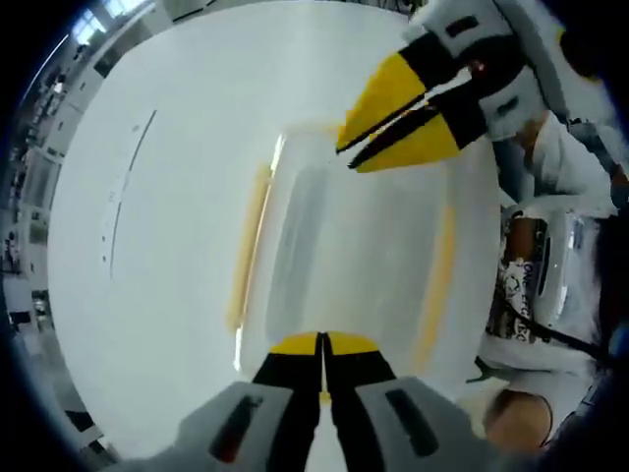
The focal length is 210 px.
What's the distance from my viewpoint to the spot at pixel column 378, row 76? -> 2.2 inches
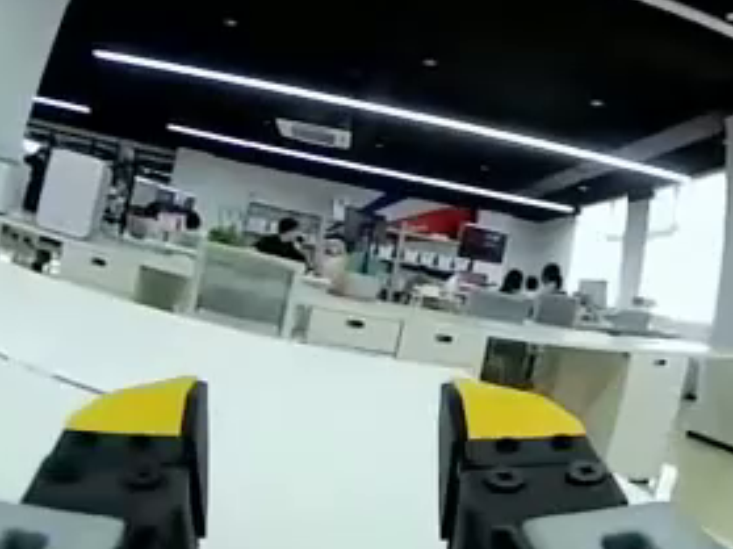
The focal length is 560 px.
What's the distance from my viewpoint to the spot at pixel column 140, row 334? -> 31.3 inches
